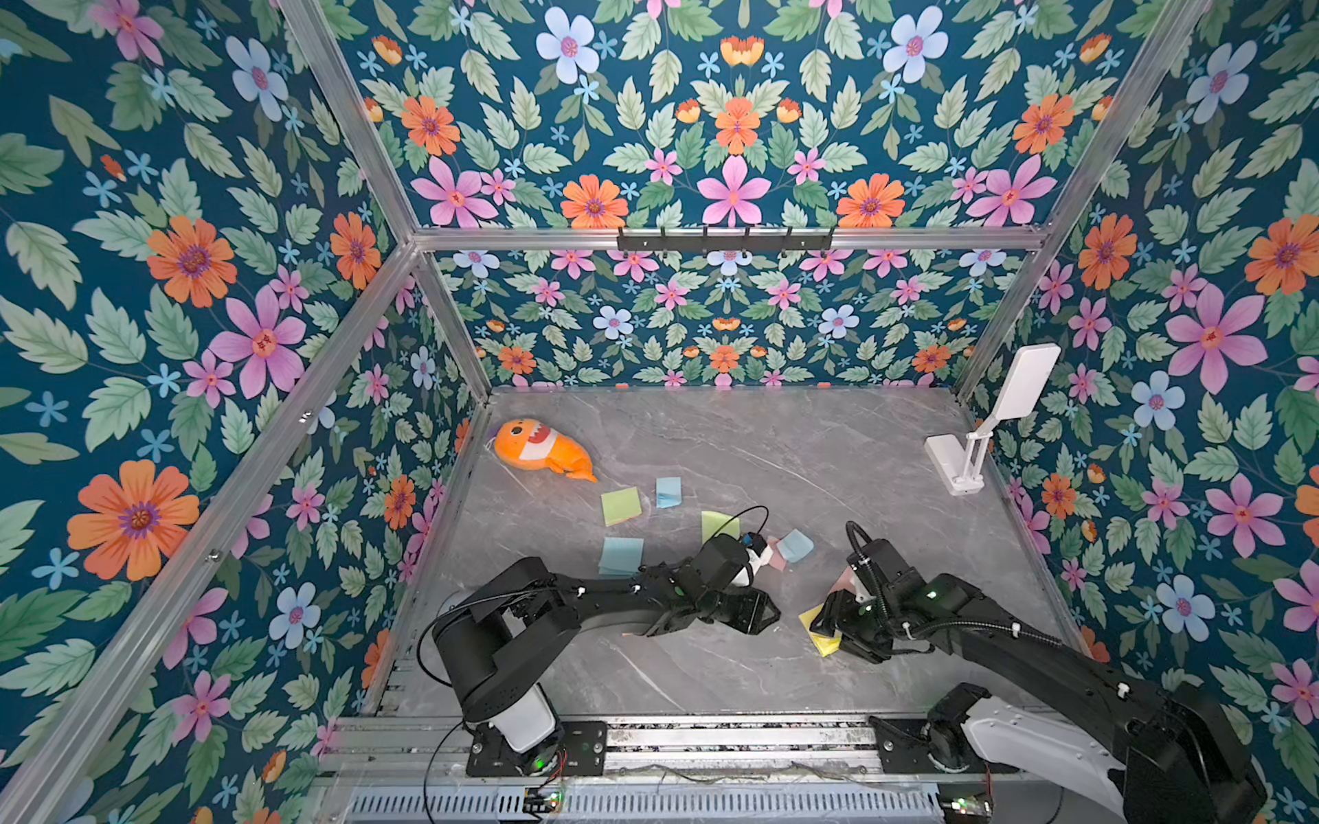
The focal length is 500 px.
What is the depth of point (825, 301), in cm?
108.2
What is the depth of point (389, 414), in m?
0.92
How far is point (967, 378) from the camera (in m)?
1.22
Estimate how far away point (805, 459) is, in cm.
109.7
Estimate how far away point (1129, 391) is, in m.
0.80
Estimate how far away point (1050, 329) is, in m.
0.97
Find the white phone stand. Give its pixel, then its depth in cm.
(962, 466), 100.9 cm
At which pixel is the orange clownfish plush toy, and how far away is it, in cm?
(525, 443), 100.9 cm
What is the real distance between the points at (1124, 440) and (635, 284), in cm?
91.1
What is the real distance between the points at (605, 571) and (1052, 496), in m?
0.87
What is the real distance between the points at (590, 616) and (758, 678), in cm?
43.5
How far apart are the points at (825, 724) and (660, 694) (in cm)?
26.2
